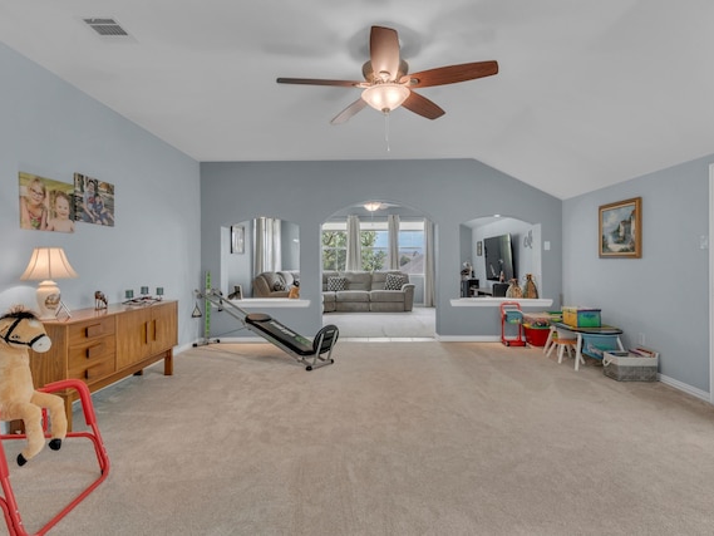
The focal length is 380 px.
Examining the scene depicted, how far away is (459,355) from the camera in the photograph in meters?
4.96

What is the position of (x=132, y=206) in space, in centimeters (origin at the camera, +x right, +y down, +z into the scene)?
(-243, -67, 418)

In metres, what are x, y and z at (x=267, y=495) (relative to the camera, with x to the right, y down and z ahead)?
(-0.47, 1.19, 2.02)

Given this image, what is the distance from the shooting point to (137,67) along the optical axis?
10.3 feet

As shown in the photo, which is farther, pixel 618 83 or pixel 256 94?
pixel 256 94

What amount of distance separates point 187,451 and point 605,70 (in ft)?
13.2

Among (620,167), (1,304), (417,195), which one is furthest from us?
(417,195)

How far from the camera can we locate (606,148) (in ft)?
12.8

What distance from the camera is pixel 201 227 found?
19.1 ft

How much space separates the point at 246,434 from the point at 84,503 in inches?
38.4

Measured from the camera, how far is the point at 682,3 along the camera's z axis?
2.15 m

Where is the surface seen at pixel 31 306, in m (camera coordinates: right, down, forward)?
(-2.49, 0.30, 2.96)

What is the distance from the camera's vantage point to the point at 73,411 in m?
3.25

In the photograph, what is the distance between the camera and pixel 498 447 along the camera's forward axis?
251cm

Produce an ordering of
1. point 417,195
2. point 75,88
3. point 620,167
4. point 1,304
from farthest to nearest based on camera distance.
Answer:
1. point 417,195
2. point 620,167
3. point 75,88
4. point 1,304

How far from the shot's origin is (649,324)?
3984 millimetres

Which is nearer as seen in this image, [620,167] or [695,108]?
[695,108]

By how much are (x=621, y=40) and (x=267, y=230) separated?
26.0 feet

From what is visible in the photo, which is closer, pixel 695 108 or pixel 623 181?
pixel 695 108

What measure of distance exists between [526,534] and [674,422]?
201cm

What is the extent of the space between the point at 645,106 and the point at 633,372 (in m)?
2.52

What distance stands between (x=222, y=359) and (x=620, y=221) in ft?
16.6

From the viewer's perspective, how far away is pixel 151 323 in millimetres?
3742
